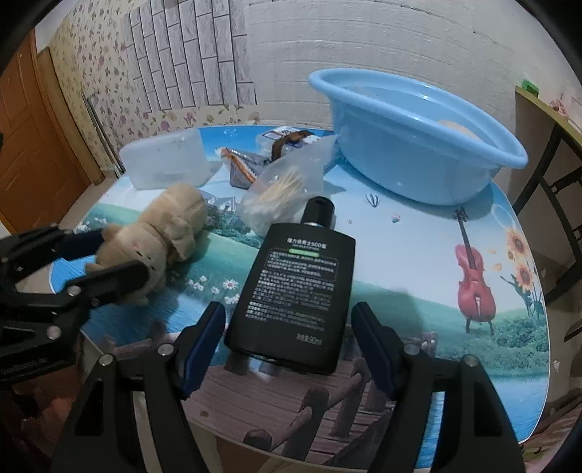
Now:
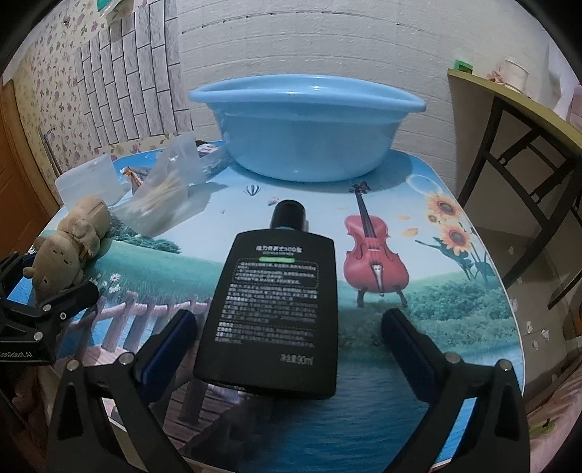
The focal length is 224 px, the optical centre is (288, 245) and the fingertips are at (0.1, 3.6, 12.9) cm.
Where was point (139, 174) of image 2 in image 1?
[244, 160]
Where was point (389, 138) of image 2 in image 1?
[490, 177]
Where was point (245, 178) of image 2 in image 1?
[359, 183]
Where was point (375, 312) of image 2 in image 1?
[476, 337]
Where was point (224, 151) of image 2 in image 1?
[337, 149]
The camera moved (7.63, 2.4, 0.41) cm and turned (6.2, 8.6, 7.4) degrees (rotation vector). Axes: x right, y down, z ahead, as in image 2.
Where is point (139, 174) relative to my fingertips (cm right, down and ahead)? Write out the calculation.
Match in image 1: (244, 160)
Lens distortion: too large to triangulate
Depth ≈ 18.7 cm
Right of the camera ≈ -15.5 cm
Down from the camera ≈ -7.3 cm
From the fingertips = (right, down, depth) − fingertips = (-15.5, -7.3, 18.7) − (0.1, 3.6, 12.9) = (-15.6, -10.9, 5.8) cm
Between the fingers? no
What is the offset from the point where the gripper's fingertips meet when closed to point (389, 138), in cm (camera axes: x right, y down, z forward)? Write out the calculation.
Match in image 1: (490, 177)
Lens distortion: too large to triangulate
Depth ≈ 16.9 cm
Right of the camera ≈ 9.0 cm
Down from the camera ≈ -9.5 cm
From the fingertips = (right, down, depth) − fingertips = (9.0, -9.5, 16.9) − (0.1, 3.6, 12.9) = (8.9, -13.1, 4.0) cm
Between the fingers? no
